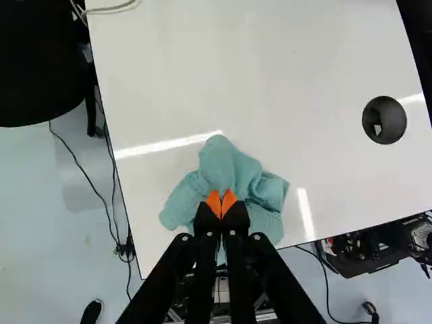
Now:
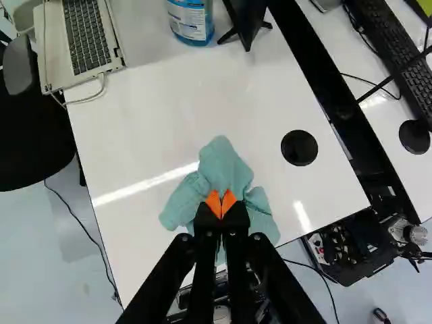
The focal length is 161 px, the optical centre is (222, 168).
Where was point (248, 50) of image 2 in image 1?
out of view
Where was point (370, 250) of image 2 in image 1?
[380, 247]
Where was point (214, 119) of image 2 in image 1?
[281, 61]
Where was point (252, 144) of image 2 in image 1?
[325, 103]
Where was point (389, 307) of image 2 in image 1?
[380, 303]
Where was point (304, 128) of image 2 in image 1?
[393, 95]
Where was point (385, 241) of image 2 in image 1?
[400, 243]
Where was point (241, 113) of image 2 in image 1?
[318, 59]
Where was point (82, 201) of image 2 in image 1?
[89, 152]
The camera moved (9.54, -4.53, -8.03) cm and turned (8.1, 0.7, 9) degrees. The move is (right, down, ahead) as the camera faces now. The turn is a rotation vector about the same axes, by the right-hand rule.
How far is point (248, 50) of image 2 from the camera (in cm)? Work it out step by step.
In image 1: out of view, so can't triangulate
Depth ≈ 37.7 cm
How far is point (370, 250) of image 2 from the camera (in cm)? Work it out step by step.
In image 1: (380, 247)
Lens distortion: too large to triangulate
Depth ≈ 92.5 cm
